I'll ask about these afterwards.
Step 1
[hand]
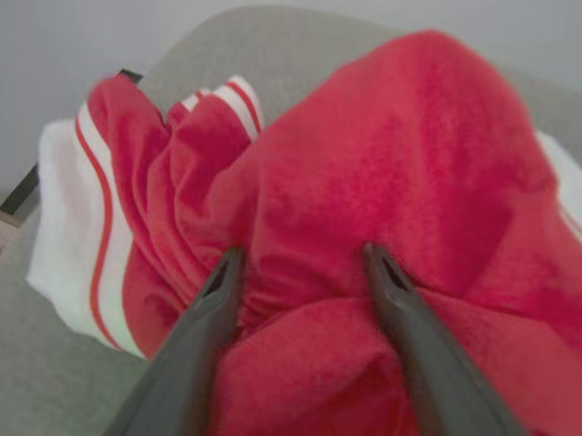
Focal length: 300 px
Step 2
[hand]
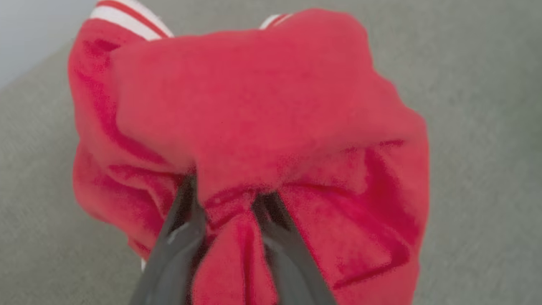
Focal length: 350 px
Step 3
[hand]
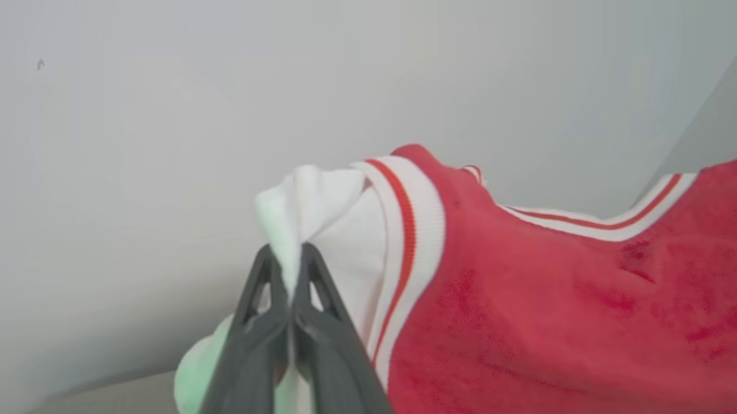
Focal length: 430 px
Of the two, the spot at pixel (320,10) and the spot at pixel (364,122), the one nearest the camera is the spot at pixel (320,10).
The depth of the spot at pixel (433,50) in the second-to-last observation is 32.2 centimeters.
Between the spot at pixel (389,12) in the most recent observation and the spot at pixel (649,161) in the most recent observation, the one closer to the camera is the spot at pixel (389,12) in the most recent observation.
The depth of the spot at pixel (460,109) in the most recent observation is 47.7 centimeters.
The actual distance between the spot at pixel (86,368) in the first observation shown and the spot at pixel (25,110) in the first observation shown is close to 59.8 centimeters.
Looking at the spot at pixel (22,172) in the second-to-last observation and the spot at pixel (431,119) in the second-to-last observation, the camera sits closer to the spot at pixel (22,172) in the second-to-last observation.
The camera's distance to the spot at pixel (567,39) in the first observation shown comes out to 26.7 centimeters.
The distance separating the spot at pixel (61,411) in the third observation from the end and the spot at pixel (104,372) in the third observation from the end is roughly 2.3 centimeters.
